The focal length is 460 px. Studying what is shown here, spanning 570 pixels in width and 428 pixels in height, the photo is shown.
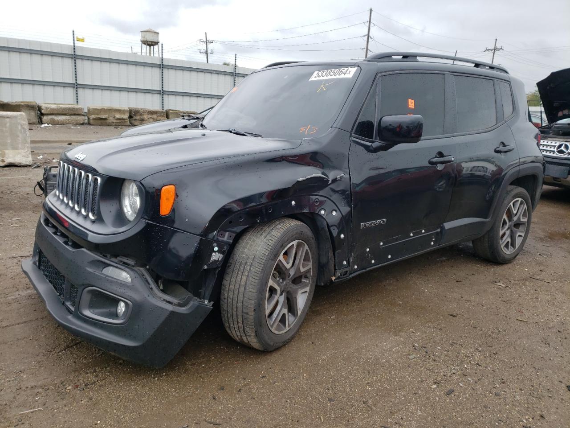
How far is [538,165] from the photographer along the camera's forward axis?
15.8 feet

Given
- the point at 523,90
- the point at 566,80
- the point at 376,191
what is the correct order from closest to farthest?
the point at 376,191 < the point at 523,90 < the point at 566,80

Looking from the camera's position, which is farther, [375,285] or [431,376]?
[375,285]

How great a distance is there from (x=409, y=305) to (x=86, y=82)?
1916 centimetres

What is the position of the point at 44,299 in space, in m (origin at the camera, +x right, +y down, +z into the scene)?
(-1.39, 0.49, 2.69)

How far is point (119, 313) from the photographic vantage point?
2424 mm

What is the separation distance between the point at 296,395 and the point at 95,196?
155cm

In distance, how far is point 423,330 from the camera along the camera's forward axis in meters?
3.32

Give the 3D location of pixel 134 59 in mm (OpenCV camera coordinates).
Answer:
(-6540, -6675, 20141)

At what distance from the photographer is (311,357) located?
2.88 metres

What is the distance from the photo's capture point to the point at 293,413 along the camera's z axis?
7.79ft

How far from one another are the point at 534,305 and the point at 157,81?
19.9 meters

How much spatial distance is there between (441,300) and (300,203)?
5.83 ft

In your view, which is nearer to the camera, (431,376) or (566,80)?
(431,376)

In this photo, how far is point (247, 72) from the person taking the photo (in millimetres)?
22797

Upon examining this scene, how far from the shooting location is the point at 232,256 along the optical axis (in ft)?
8.63

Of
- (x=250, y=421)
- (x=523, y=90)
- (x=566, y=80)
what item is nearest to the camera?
(x=250, y=421)

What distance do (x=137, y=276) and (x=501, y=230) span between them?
3716 millimetres

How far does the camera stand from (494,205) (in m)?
4.39

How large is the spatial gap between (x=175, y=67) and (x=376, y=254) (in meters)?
19.8

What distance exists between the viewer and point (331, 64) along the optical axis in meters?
3.60

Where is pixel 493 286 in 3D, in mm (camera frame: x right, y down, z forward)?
(1904, 666, 4246)

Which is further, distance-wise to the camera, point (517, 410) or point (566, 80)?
point (566, 80)
